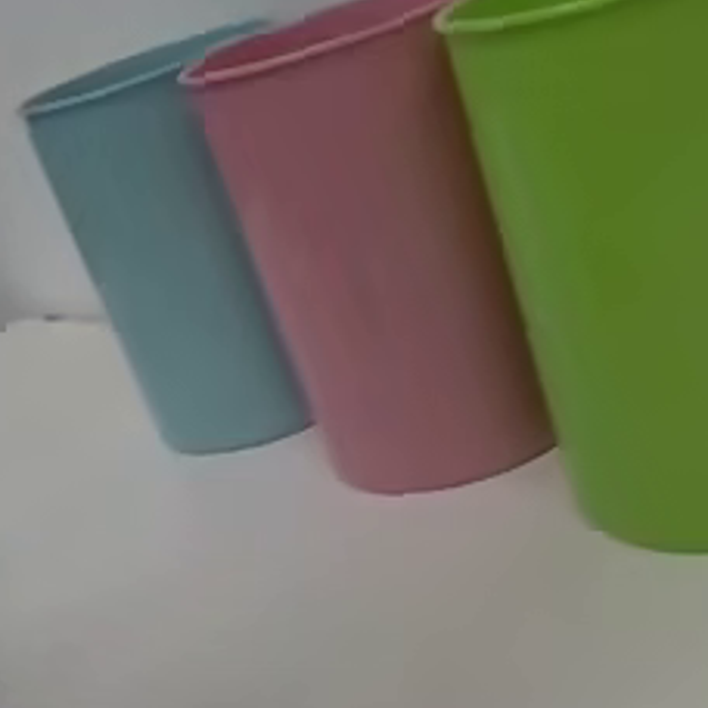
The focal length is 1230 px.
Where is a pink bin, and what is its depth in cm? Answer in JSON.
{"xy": [352, 169], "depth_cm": 53.6}
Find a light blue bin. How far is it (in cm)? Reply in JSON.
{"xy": [128, 163], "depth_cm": 65.7}
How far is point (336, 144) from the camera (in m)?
0.53
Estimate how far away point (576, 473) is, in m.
0.54
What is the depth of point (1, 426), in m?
0.93
